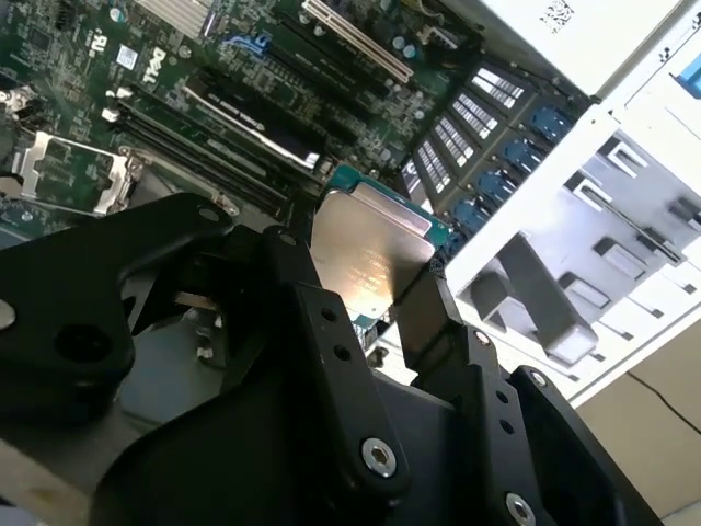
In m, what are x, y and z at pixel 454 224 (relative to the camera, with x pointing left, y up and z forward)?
(-0.061, 0.022, 0.252)

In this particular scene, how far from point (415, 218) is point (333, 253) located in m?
0.03

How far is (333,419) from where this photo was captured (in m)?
0.06

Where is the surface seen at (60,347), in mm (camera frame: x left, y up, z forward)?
(41, -12, 60)

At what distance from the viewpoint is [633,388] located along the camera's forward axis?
1.76m

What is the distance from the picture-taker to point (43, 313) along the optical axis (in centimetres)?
6.2

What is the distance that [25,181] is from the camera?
0.32 meters

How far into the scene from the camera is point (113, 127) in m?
0.32

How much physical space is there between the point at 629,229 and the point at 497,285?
134mm

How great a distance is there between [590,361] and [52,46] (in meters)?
0.60

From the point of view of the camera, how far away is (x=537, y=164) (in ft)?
0.65

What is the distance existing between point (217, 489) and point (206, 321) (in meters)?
0.39

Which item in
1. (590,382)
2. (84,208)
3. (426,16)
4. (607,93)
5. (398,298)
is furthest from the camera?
(590,382)

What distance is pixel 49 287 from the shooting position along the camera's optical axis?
6.6 cm

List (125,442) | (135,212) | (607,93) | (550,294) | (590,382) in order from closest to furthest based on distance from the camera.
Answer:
(125,442) → (135,212) → (607,93) → (550,294) → (590,382)

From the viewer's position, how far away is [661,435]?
1948mm

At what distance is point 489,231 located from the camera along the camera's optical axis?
0.708 ft

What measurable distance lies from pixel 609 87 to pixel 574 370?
427mm

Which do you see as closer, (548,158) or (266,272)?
(266,272)

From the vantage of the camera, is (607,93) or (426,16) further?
(426,16)

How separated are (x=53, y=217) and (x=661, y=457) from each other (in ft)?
8.62

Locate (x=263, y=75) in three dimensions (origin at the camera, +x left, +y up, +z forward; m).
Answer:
(0.063, 0.136, 0.314)

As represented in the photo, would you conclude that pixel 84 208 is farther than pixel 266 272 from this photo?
Yes
